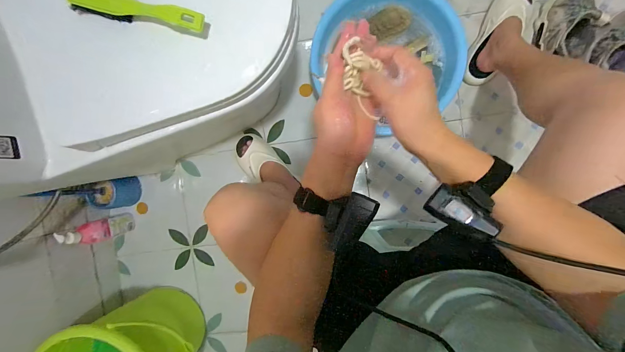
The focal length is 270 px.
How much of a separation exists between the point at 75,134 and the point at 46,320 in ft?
1.863

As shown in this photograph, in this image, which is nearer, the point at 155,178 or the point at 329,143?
the point at 329,143

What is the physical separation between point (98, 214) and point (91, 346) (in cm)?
37.7

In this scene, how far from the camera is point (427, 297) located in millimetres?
337

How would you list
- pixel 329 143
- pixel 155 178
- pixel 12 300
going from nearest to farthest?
pixel 329 143
pixel 12 300
pixel 155 178

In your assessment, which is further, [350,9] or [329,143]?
[350,9]

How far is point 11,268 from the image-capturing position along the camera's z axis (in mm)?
608

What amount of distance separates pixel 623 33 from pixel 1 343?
1.691 meters

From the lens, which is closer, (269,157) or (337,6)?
(337,6)

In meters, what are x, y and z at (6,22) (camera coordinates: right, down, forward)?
(-0.494, -0.248, 0.429)

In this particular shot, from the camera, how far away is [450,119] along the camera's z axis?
781 mm

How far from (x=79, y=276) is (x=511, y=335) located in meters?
1.025

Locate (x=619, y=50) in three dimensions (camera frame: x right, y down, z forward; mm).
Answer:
(731, -299, 632)

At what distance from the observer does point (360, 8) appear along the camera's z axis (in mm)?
654

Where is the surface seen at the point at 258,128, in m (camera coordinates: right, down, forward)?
(-0.175, -0.152, 0.858)

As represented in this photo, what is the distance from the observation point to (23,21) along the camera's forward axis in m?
0.436

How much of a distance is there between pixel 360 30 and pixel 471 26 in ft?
1.976

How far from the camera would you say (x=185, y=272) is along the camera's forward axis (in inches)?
35.11

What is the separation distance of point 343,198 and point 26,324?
0.924 metres

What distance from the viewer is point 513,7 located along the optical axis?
687 mm

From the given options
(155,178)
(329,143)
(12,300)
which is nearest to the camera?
(329,143)

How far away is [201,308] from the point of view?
90.1cm

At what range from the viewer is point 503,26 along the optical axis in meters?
0.681
